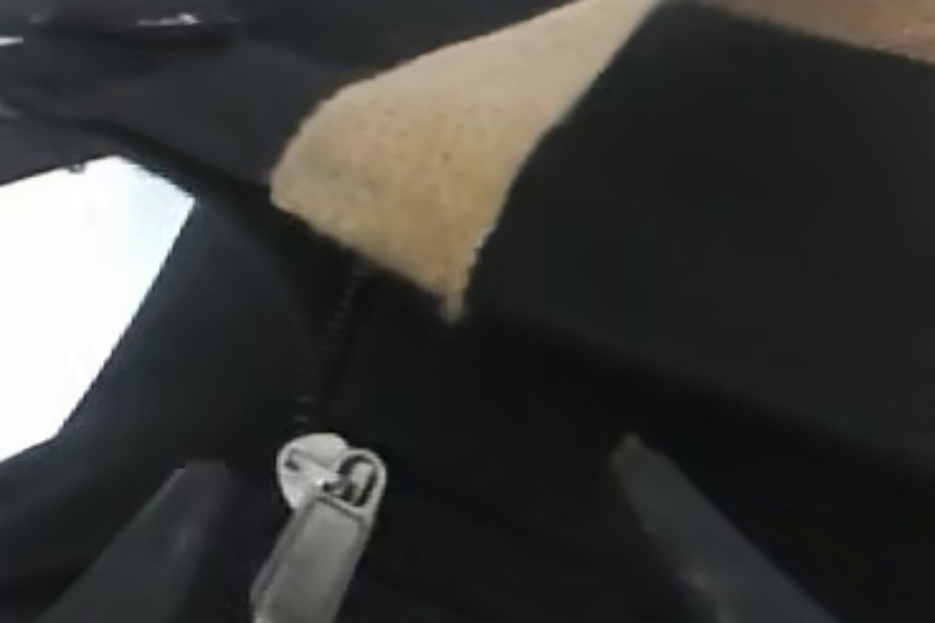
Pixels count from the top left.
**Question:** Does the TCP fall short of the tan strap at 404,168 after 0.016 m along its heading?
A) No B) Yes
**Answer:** B)

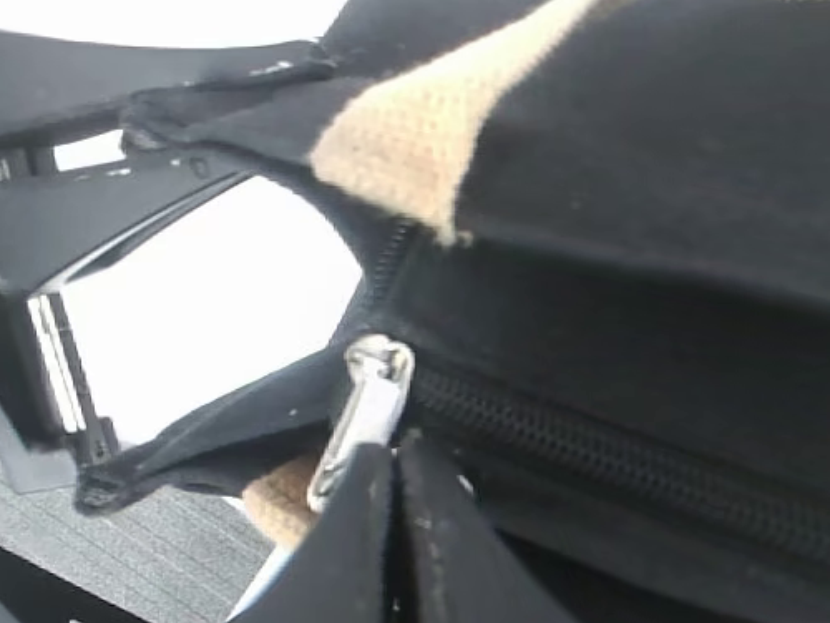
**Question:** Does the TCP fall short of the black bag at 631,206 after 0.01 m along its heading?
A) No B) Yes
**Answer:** B)

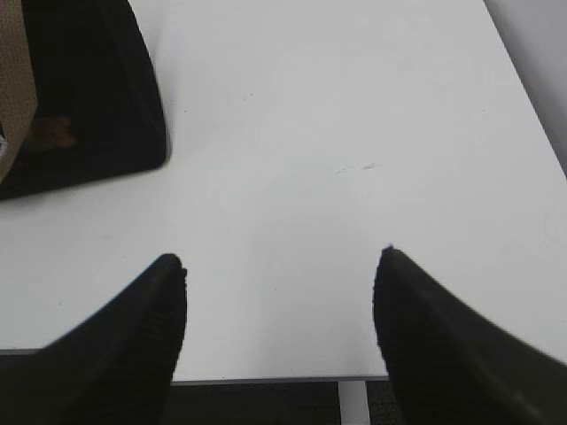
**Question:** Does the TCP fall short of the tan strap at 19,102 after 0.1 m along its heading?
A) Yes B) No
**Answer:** A)

